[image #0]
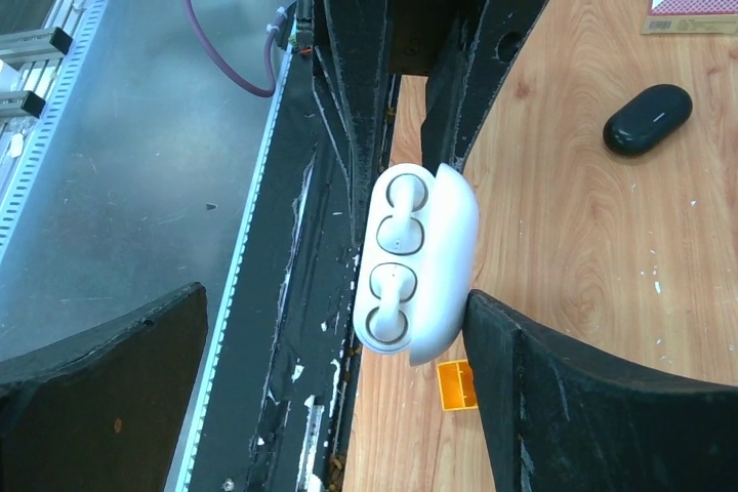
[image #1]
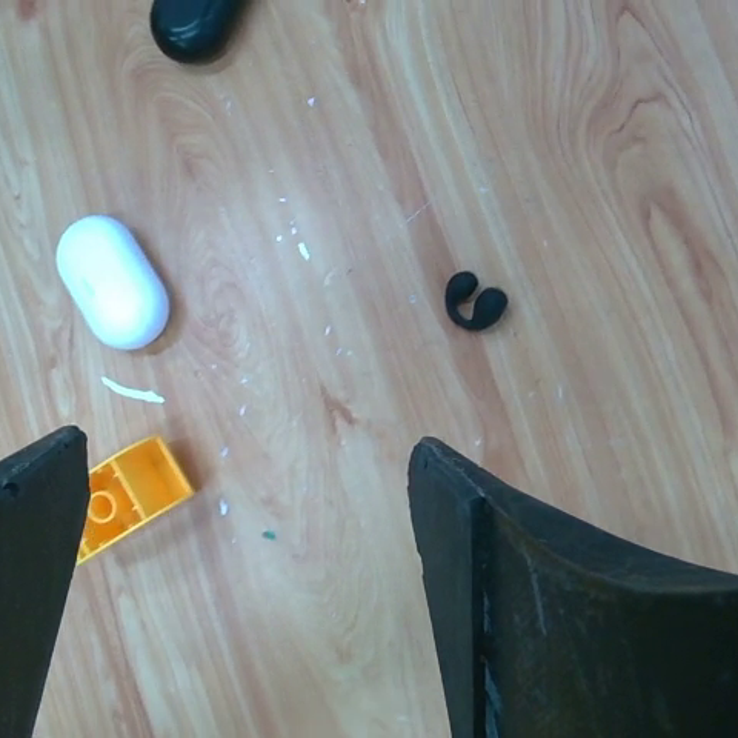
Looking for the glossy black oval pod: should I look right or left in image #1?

left

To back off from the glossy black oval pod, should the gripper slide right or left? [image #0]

left

